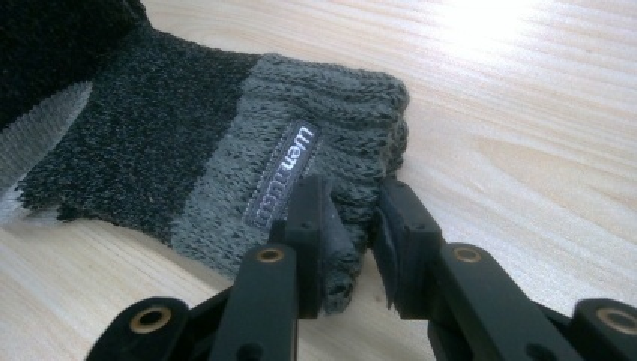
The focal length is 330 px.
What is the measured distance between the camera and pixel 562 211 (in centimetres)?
12.1

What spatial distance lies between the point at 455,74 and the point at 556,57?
0.044 metres

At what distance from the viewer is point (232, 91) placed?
124 mm

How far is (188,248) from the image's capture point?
0.100 meters

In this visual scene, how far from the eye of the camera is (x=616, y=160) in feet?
0.408

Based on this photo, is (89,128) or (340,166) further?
(89,128)

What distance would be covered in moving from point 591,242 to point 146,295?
0.171 metres

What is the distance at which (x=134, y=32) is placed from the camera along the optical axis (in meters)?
0.171

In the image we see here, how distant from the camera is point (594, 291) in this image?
0.110m

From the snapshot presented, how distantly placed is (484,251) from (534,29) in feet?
0.451

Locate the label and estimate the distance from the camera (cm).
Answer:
(281, 176), 9.8 cm

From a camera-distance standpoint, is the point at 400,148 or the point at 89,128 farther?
the point at 89,128

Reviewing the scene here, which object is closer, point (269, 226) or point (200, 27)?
point (269, 226)

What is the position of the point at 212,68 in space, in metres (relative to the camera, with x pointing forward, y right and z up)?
(0.134, -0.043, 0.046)

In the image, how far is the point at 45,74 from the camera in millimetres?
152

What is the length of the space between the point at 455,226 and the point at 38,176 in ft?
0.546

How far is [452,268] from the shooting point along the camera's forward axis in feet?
0.208

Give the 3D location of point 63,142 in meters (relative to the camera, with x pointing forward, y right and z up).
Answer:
(0.138, -0.108, 0.016)
